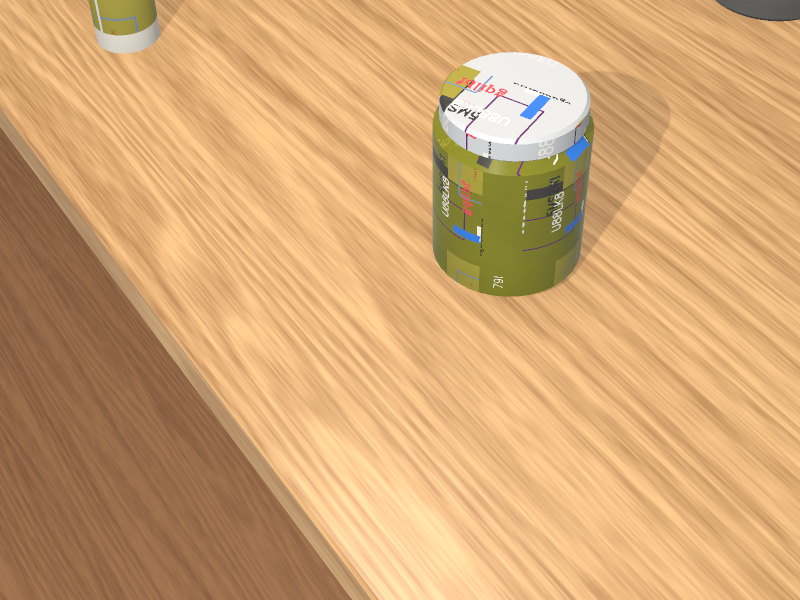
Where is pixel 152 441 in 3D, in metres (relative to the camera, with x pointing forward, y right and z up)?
(1.603, -0.302, -0.173)

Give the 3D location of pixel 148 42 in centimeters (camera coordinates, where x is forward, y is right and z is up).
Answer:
(92.7, -17.8, 18.2)

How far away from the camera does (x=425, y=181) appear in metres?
0.822

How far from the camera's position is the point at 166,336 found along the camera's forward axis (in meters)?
0.749

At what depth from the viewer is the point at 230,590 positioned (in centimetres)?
145.4

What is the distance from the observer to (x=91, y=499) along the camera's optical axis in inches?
60.77

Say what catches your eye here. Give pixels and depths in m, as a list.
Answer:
- jar (510,173): 0.678 m

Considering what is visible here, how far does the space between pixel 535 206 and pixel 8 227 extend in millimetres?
1345

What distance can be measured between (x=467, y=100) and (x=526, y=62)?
0.155 feet

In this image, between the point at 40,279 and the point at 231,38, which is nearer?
the point at 231,38

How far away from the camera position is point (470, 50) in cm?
92.0

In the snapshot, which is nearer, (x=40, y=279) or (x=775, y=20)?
(x=775, y=20)

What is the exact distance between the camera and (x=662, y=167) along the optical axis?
0.828m

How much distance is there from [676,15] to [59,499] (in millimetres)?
954

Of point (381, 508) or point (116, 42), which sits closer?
point (381, 508)

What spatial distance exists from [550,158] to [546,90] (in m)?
0.041

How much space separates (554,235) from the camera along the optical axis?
2.351 ft

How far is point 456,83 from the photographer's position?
70.2cm
